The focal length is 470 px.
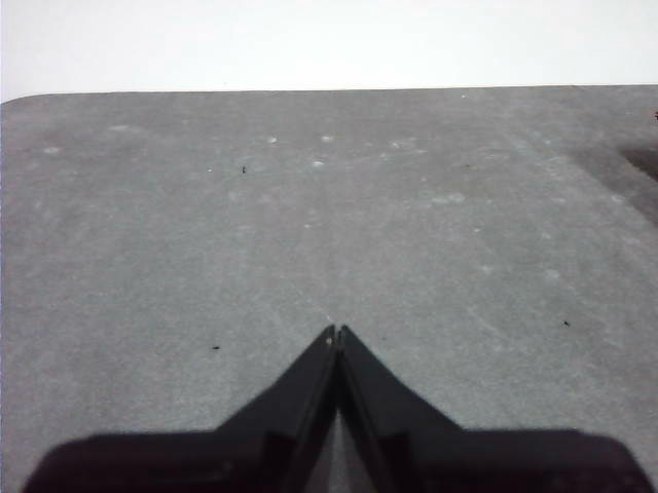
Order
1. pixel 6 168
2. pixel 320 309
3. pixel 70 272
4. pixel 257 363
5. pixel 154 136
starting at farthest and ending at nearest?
pixel 154 136
pixel 6 168
pixel 70 272
pixel 320 309
pixel 257 363

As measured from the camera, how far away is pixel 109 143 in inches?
20.69

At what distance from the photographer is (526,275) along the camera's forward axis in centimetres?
33.6

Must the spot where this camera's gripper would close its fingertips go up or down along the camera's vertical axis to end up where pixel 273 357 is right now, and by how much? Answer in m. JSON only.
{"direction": "down", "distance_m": 0.037}

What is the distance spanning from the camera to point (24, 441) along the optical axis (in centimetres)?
22.4

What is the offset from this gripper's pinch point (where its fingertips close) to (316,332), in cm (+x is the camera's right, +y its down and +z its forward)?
(-1.3, 2.5, 15.3)

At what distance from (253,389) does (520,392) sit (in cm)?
14.3

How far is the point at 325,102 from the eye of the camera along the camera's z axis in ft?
2.157

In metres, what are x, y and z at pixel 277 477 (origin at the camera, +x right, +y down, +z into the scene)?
(-0.008, 0.030, 0.062)

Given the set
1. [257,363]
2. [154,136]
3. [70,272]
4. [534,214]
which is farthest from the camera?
[154,136]

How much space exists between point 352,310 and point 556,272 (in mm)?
155

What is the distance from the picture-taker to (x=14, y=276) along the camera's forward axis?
1.072 feet

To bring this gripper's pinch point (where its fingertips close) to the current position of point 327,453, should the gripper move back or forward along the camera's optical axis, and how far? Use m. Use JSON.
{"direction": "forward", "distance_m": 0.086}

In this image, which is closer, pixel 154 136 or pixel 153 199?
pixel 153 199

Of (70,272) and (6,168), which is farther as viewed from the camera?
(6,168)

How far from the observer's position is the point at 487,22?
26.43 inches

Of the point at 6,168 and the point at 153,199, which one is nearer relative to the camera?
the point at 153,199

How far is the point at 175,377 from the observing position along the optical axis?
0.842ft

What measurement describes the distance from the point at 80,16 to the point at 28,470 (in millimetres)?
609

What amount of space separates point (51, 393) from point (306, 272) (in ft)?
0.546

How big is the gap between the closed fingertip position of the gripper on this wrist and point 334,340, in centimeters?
1.3

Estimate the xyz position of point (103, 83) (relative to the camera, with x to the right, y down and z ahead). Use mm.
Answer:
(-333, -234, 670)

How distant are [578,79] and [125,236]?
699 mm

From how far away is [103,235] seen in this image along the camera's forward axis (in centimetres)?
37.0

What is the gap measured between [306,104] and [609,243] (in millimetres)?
426

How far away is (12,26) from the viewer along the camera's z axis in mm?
615

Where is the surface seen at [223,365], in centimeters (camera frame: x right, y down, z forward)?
(-6.4, 6.7, 26.4)
